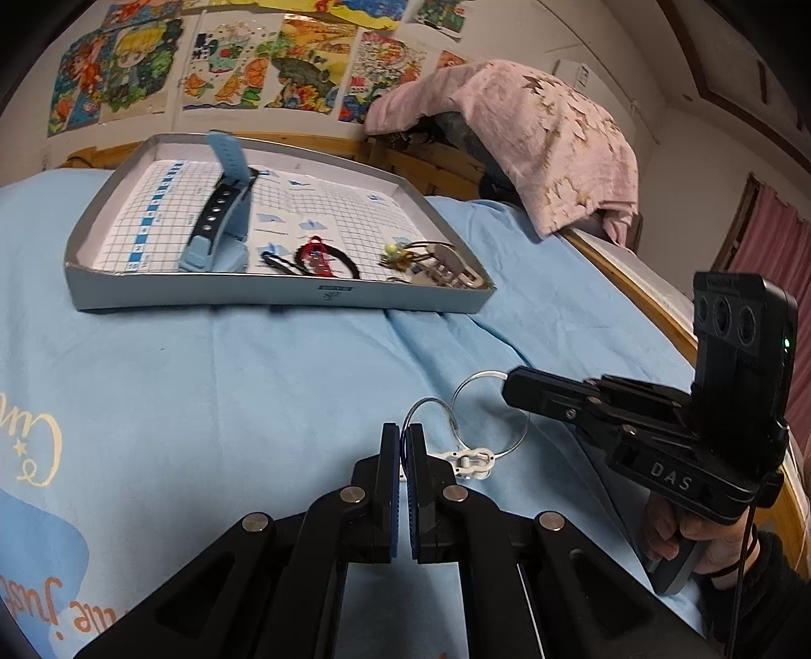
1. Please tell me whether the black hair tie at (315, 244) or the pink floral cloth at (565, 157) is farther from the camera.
pink floral cloth
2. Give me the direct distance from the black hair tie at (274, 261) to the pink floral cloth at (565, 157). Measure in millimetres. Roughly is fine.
473
